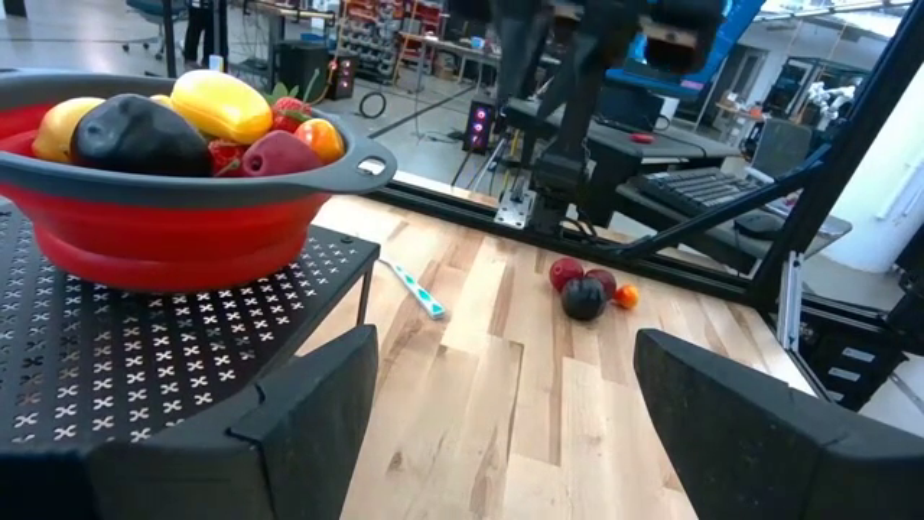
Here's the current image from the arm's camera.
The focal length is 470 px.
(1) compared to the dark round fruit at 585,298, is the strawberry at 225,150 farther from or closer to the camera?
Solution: Closer.
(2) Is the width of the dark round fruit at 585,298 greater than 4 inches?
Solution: No.
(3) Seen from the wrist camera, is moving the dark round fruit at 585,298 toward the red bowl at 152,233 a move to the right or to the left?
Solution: Left.
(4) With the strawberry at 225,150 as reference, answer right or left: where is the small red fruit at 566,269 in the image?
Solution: Right.
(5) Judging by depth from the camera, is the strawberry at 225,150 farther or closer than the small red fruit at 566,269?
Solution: Closer.
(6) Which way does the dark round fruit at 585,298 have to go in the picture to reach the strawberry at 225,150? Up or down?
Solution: Up.
